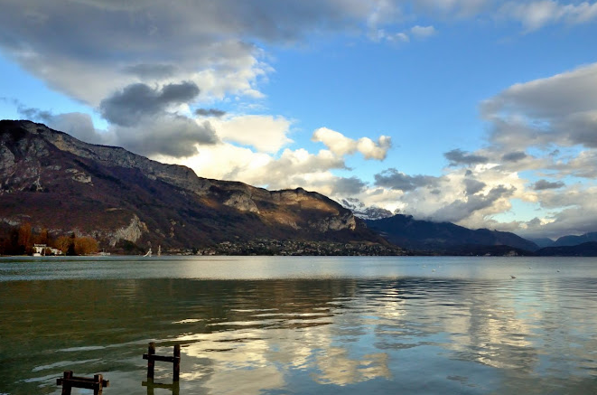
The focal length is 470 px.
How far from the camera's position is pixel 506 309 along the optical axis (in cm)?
7103

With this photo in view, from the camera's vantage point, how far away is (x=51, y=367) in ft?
119

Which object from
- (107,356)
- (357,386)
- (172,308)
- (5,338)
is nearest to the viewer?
(357,386)

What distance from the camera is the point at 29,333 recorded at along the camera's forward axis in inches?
2021

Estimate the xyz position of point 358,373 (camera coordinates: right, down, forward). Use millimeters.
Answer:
(4302, 12723, 33323)

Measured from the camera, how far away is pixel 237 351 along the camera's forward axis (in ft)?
135

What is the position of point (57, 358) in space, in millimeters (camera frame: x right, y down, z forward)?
(-19980, 13384, 39247)

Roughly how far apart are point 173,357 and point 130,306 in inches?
1900

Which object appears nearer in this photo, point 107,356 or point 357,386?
point 357,386

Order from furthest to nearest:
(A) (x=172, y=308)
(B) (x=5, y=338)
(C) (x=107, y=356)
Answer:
(A) (x=172, y=308) > (B) (x=5, y=338) > (C) (x=107, y=356)

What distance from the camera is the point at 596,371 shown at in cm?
3368

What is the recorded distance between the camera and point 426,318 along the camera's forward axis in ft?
201

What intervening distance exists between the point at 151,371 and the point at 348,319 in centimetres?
3384

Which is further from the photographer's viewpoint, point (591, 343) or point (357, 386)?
point (591, 343)

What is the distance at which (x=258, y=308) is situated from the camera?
241ft

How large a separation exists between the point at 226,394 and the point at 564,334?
126 feet

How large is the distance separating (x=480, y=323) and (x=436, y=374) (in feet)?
88.7

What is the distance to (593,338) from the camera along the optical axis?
4655 centimetres

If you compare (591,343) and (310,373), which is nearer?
(310,373)

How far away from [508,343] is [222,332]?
96.9 feet

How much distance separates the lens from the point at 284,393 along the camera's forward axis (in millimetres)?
28907

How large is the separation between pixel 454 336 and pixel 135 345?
1252 inches

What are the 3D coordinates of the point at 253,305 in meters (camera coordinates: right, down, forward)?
(-7.56, 18.15, 78.46)
